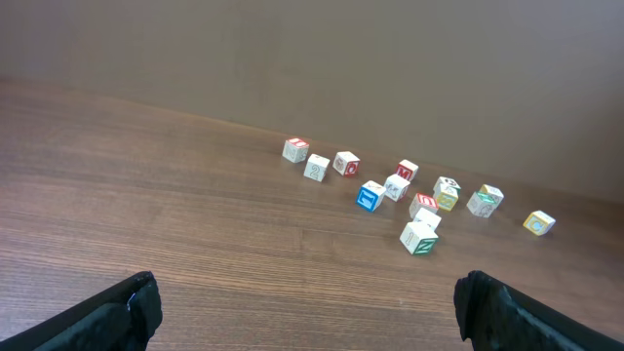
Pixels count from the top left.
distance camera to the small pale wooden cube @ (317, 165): 19 inches
